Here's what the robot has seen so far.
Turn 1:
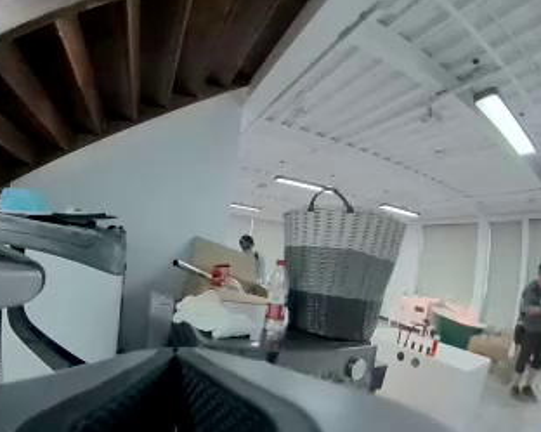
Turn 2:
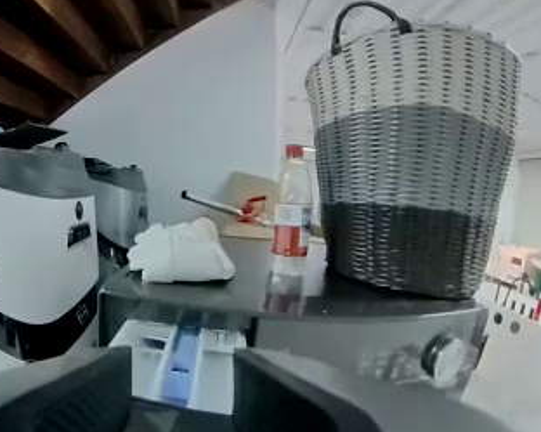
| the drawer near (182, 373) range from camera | 242 mm. |
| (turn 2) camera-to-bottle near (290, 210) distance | 457 mm. |
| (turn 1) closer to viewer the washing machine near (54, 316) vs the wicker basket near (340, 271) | The washing machine. |
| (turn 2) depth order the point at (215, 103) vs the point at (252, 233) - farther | The point at (215, 103). |
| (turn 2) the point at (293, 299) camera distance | 363 mm. |
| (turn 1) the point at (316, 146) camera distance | 3502 mm. |
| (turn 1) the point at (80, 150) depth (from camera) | 1526 mm. |
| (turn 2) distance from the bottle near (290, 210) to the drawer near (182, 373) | 304 mm. |
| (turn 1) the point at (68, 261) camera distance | 489 mm. |
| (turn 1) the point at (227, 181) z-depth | 2201 mm. |
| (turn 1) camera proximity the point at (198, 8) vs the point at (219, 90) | The point at (198, 8). |
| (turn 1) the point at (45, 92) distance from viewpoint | 942 mm. |
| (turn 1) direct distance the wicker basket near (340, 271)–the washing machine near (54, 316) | 834 mm. |
